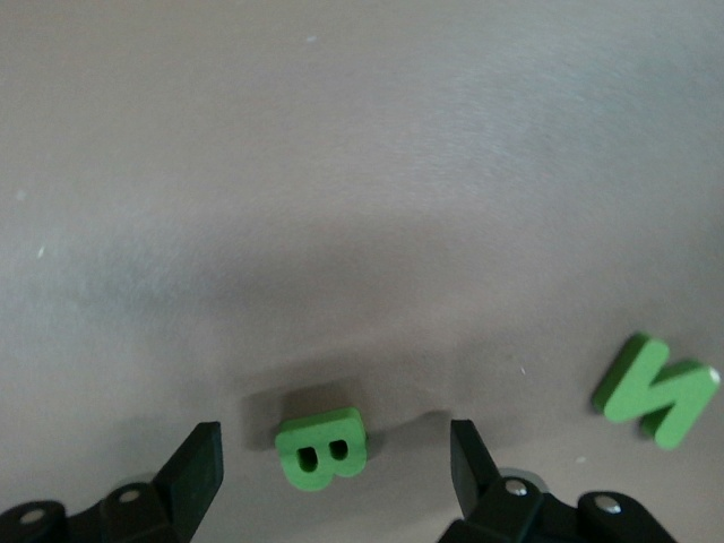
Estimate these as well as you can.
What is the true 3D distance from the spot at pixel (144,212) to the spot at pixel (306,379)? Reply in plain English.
The actual distance between the spot at pixel (144,212) and the spot at pixel (306,379) is close to 8.2 cm.

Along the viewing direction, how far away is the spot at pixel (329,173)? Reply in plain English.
Along the camera's viewing axis, the spot at pixel (329,173) is 14.8 cm out.

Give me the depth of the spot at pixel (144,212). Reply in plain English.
The z-distance from the camera to the spot at pixel (144,212) is 15.2 cm.

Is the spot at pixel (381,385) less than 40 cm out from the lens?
yes

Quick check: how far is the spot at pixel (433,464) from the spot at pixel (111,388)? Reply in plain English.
The estimated distance from the spot at pixel (111,388) to the spot at pixel (433,464) is 12.4 cm.

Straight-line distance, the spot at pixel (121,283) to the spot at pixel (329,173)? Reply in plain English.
The distance separating the spot at pixel (121,283) and the spot at pixel (329,173) is roughly 8.5 cm.

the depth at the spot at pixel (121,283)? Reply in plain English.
The spot at pixel (121,283) has a depth from the camera of 15.6 cm.

